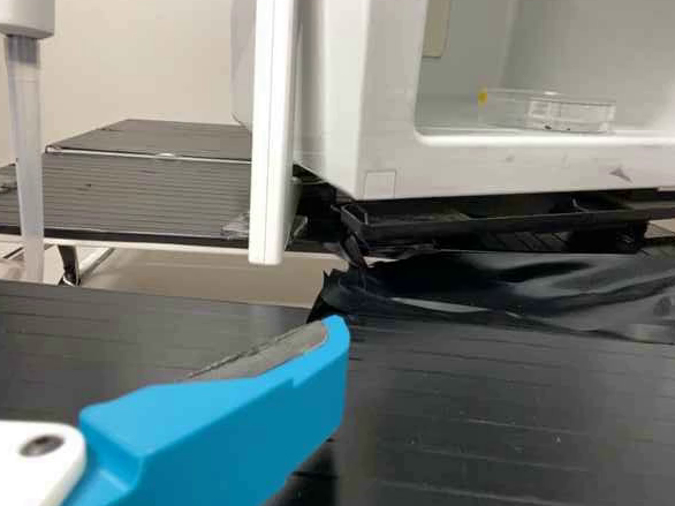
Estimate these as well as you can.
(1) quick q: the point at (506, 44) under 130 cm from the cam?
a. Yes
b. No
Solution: a. Yes
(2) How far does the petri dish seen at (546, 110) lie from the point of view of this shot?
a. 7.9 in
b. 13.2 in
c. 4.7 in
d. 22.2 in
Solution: b. 13.2 in
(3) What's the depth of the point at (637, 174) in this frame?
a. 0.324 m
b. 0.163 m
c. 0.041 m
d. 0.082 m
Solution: a. 0.324 m
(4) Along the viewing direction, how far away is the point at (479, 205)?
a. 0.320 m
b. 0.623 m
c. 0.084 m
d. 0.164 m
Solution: a. 0.320 m
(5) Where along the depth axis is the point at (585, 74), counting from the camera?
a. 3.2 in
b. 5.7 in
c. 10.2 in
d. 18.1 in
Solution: d. 18.1 in
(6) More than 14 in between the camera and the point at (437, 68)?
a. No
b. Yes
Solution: b. Yes
